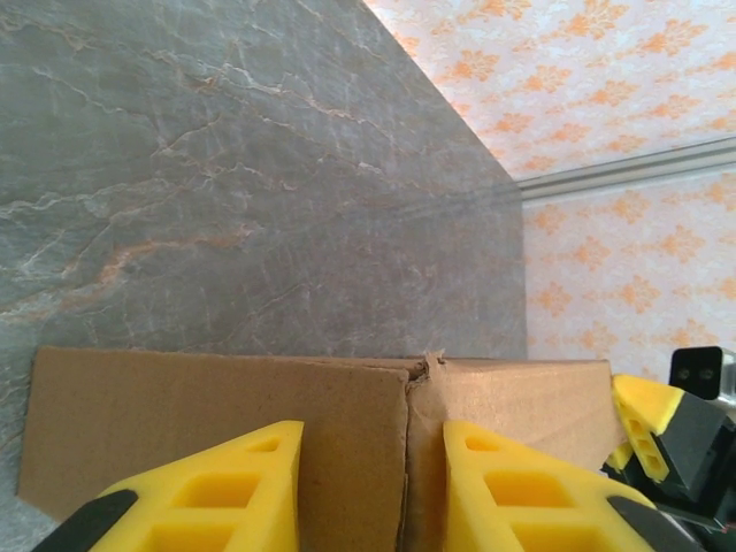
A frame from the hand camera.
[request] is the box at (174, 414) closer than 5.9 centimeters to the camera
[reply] No.
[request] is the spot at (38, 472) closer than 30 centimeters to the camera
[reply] Yes.
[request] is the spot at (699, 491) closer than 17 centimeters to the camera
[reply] No.
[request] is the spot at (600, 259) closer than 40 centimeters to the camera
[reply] No.
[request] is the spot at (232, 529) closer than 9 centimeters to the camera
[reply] Yes.
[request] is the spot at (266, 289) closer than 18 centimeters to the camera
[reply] No.
